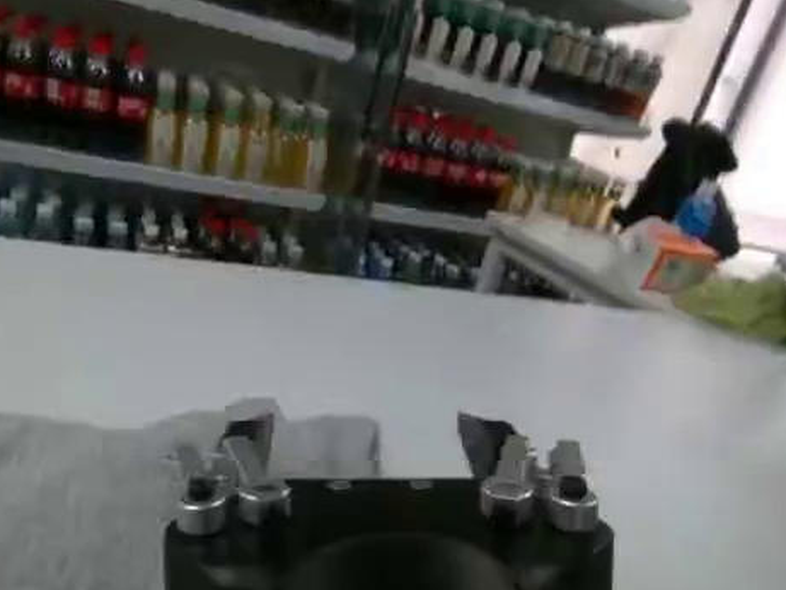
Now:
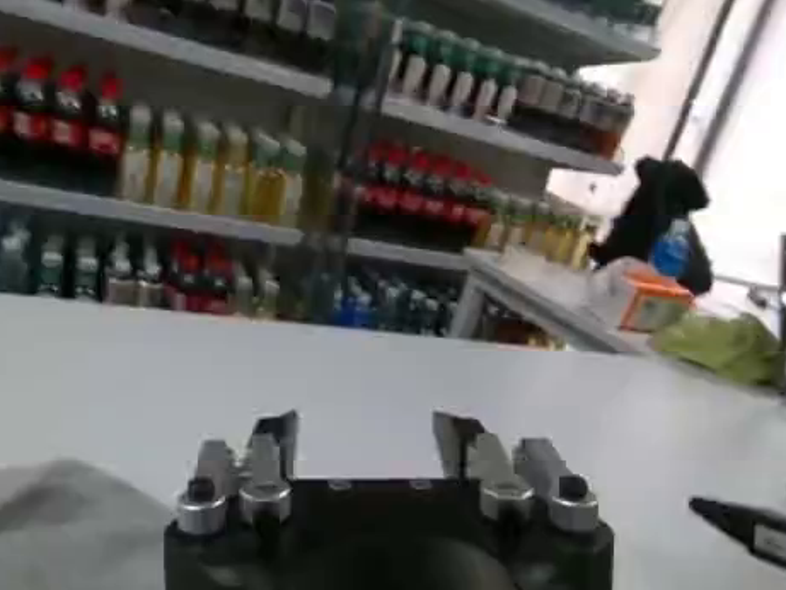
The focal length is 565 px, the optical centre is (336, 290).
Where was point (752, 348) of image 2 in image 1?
[778, 307]
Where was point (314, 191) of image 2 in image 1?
[338, 157]
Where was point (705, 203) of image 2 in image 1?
[733, 166]
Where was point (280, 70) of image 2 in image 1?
[304, 34]
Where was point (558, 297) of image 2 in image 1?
[582, 260]
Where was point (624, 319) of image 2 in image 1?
[648, 279]
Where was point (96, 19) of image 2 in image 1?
out of view
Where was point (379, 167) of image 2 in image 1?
[401, 132]
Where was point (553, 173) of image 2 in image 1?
[577, 137]
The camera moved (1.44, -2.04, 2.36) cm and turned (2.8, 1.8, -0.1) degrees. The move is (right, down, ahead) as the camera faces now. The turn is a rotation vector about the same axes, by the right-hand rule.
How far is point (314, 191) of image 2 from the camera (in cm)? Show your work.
Match in image 1: (338, 157)
Lens distortion: small
With the camera's turn undone = (338, 157) rotated by (-2.8, -1.8, 0.1) degrees = (321, 186)
Shift in x = 321 - 314 = 7 px, too small to triangulate
Estimated depth ≈ 134.5 cm
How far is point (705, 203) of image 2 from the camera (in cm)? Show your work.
Match in image 1: (733, 166)
Lens distortion: small
With the camera's turn undone = (733, 166) rotated by (-2.8, -1.8, 0.1) degrees = (704, 198)
Shift in y = 198 - 203 = -5 px, too small to triangulate
Estimated depth ≈ 160.1 cm
